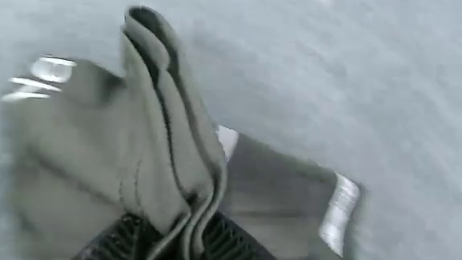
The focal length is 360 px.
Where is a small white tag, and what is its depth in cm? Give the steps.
Pixel: (345, 196)
Endpoints: (330, 247), (348, 180)
Size in the image = √((348 − 330)² + (247 − 180)²) = 69 px
Physical size ≈ 4.8 cm
Distance from the camera = focal length × physical size ÷ size in the image = 360 × 4.8 ÷ 69 = 25.0 cm
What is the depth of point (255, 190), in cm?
22.9
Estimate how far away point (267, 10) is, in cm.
24.3
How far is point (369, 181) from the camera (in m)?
0.253
